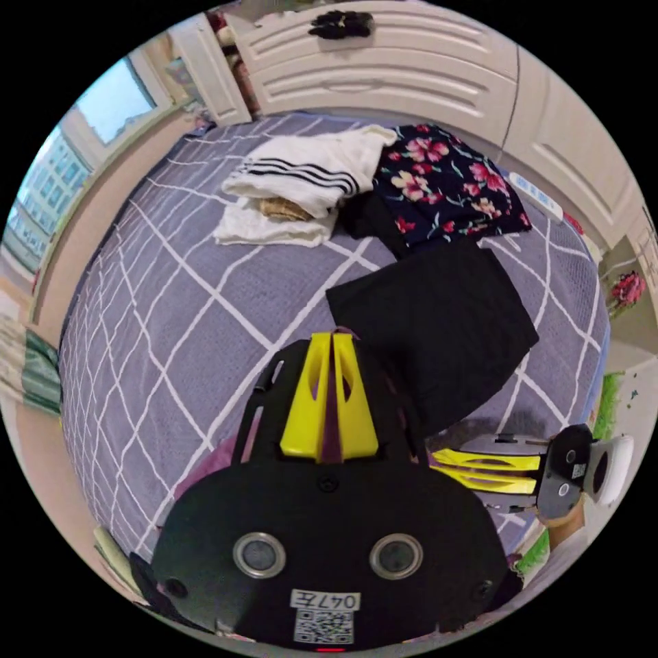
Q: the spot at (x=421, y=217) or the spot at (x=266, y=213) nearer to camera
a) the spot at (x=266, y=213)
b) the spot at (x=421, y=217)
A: b)
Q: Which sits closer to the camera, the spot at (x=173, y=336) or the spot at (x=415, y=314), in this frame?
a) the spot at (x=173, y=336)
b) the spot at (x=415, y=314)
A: b)
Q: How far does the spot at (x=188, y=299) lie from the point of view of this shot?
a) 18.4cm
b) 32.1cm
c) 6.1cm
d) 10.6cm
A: b)
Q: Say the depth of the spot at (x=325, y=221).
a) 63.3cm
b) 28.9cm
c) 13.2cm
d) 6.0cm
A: b)
